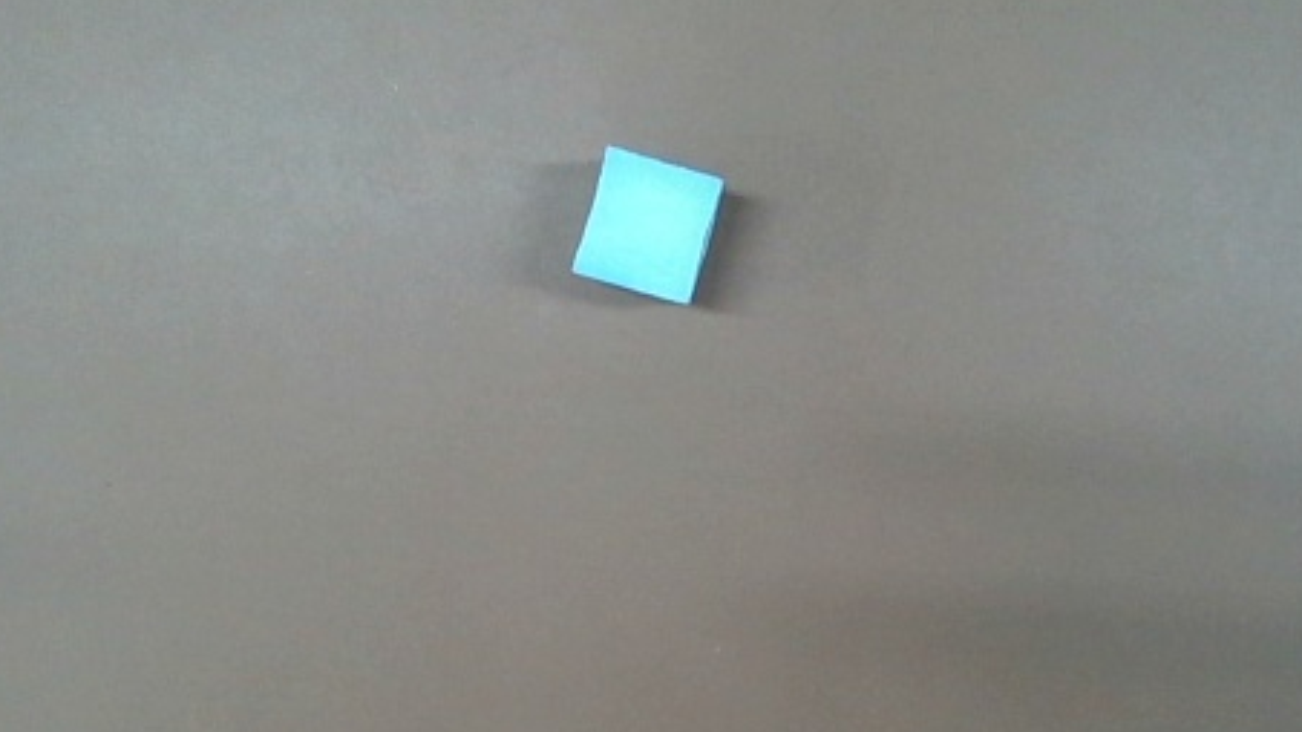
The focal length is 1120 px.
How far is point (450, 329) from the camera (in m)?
0.600
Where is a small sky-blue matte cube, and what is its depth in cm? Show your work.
Pixel: (646, 231)
Endpoints: (631, 287), (666, 162)
Size in pixels = sqrt((666 - 631)^2 + (287 - 162)^2) = 130 px
Actual size: about 6.0 cm
Distance from the camera = focal length * actual size / size in pixels = 1120 * 6.0 / 130 = 51.7 cm
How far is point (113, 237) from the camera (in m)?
0.594
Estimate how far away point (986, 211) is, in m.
0.583
